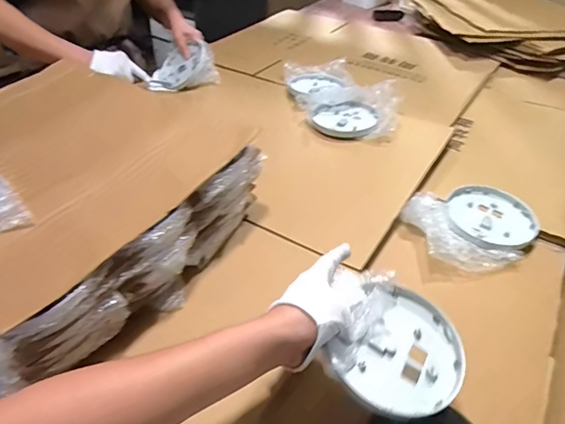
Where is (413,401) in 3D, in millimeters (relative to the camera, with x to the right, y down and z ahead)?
(122, 179, 405)

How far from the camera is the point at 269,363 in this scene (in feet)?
1.231

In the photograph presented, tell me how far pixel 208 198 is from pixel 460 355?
0.333m

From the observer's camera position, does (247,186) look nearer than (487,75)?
Yes

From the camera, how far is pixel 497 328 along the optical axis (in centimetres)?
56.9

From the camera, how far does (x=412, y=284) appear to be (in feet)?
1.965

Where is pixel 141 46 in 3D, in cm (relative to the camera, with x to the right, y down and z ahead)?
(-64.9, -75.9, 185.5)

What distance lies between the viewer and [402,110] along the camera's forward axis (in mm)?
867

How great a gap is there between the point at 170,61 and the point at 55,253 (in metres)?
0.719

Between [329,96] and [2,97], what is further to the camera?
[329,96]

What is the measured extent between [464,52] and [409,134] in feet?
1.683

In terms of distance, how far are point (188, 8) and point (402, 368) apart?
62.49 inches

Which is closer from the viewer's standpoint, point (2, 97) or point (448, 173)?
point (2, 97)

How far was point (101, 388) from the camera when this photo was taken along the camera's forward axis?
303mm

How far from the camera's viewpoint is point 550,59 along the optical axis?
3.710 feet

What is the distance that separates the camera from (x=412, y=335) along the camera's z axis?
0.455m

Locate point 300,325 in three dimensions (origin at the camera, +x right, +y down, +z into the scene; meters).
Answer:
(0.015, 0.103, 0.384)

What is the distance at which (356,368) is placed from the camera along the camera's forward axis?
0.419 meters

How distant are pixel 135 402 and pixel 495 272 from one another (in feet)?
1.762

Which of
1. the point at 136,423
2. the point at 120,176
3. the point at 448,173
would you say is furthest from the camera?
the point at 448,173

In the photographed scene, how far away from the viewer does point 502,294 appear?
0.614m

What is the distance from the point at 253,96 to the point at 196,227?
0.522 metres

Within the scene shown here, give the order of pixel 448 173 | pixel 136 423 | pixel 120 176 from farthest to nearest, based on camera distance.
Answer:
pixel 448 173, pixel 120 176, pixel 136 423
